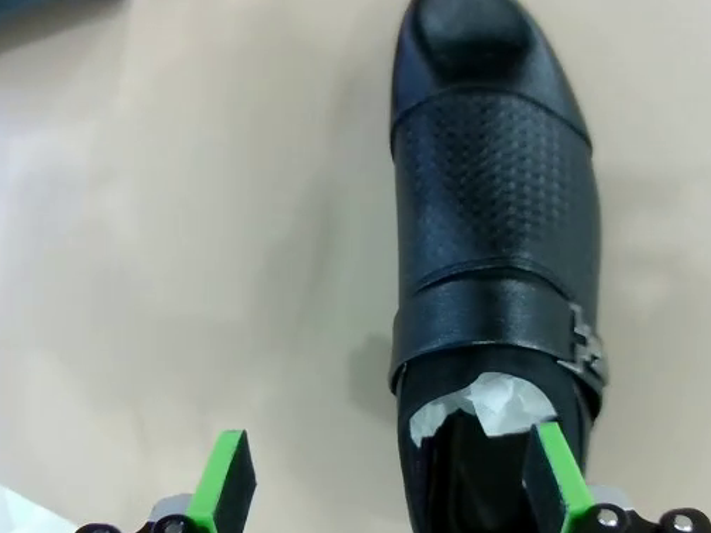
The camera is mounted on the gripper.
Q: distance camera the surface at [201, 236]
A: 0.276 m.
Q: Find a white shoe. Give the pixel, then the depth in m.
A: Not in the image.
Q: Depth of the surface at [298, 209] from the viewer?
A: 0.258 m.
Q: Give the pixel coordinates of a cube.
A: Not in frame.
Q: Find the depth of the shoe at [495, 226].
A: 0.166 m.
